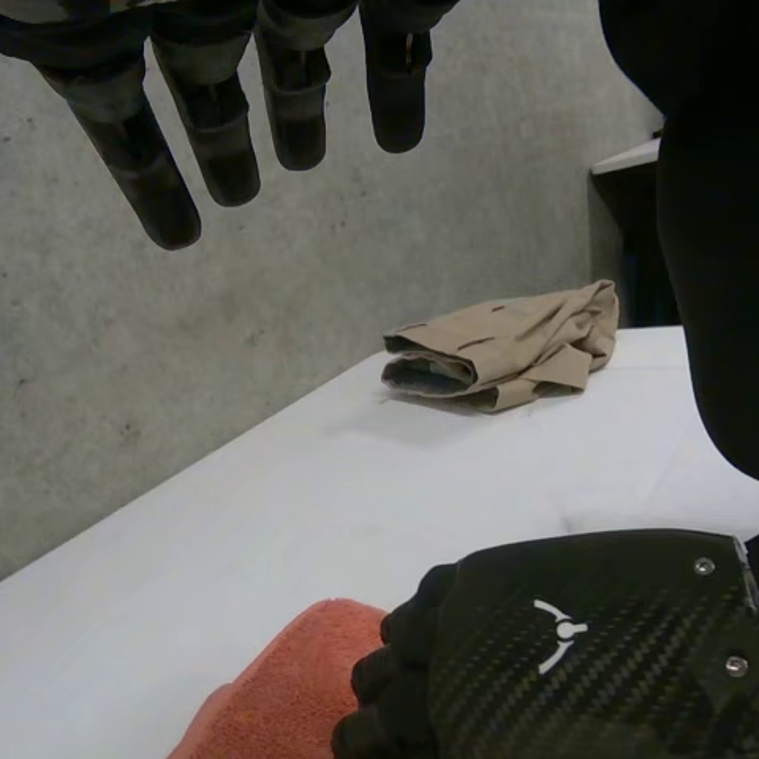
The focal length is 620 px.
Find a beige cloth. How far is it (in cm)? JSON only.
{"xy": [495, 354], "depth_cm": 62.2}
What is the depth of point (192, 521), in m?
0.598
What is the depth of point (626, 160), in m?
1.612
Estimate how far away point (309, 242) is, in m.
0.907
